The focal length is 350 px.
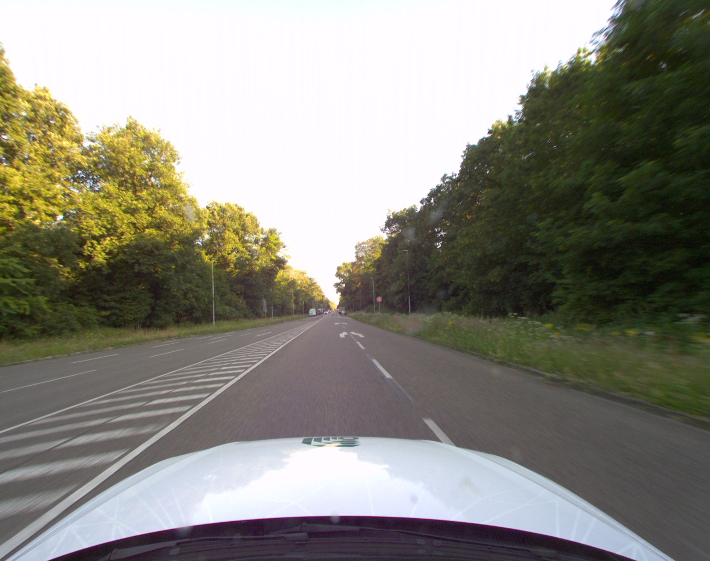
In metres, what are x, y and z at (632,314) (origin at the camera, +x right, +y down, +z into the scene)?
(9.88, 1.28, 13.32)

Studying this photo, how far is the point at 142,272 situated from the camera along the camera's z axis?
30.9m

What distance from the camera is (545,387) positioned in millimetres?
7114

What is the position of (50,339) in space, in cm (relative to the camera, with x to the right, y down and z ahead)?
(-2156, 410, 2244)

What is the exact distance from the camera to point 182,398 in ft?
19.9

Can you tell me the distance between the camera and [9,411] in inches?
227

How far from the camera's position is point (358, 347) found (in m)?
14.8

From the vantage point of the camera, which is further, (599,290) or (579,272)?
(579,272)

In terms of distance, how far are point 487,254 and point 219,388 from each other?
60.8 ft

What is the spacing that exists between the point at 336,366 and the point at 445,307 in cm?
2444

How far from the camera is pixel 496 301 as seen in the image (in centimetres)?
2298

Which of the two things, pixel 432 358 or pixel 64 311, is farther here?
pixel 64 311

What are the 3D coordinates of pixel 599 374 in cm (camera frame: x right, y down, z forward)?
(445, 173, 668)

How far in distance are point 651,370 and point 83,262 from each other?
130 ft

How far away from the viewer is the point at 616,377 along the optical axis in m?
6.43

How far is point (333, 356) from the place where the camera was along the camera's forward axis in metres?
11.9

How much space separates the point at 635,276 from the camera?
12.2m

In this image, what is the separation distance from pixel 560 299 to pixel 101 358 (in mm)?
22121

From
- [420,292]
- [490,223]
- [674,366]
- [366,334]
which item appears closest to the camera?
[674,366]

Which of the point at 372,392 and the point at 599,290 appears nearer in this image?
the point at 372,392

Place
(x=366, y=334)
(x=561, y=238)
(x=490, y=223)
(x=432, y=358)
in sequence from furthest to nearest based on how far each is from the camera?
(x=366, y=334) → (x=490, y=223) → (x=561, y=238) → (x=432, y=358)

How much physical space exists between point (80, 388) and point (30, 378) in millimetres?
4246

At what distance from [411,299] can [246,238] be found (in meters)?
31.7
